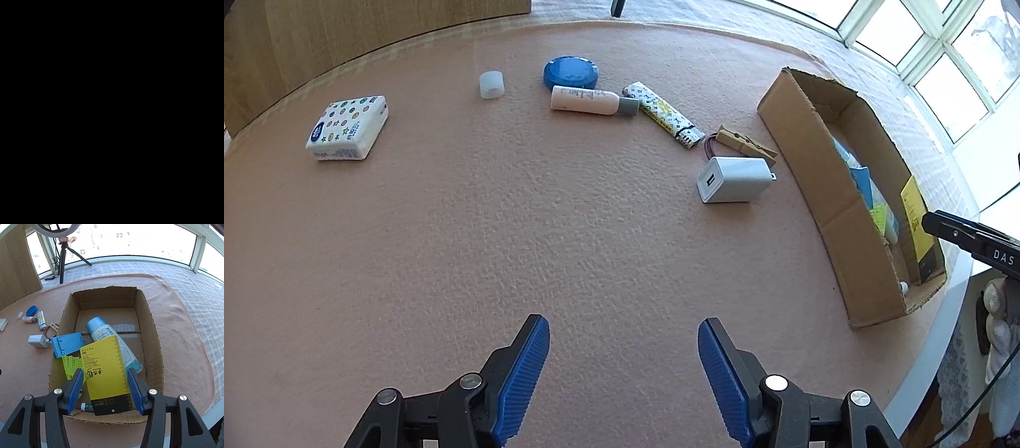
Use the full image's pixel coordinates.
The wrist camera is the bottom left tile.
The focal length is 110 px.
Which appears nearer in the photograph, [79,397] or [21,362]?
[79,397]

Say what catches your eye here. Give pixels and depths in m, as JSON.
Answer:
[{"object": "yellow card", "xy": [104, 362], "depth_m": 0.124}, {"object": "cardboard box", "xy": [154, 334], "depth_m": 0.172}]

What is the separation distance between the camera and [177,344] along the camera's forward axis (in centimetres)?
22.5

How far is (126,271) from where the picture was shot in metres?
0.404

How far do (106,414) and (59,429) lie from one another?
0.085 m

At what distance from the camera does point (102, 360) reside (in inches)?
4.90

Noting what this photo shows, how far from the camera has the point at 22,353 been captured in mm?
228

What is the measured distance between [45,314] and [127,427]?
378mm

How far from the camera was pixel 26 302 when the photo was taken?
352mm

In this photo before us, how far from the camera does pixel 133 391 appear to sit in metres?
0.085

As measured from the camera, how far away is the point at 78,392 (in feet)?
0.274

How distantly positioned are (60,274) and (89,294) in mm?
260

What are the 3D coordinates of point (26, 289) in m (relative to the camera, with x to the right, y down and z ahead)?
(-0.420, -0.246, 0.365)

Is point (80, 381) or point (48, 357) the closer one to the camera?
point (80, 381)

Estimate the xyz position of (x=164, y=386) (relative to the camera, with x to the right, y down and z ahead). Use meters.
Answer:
(0.111, 0.100, 0.181)

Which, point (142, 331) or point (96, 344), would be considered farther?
point (142, 331)

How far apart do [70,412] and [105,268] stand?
1.709ft

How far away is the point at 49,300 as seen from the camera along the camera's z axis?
1.080ft
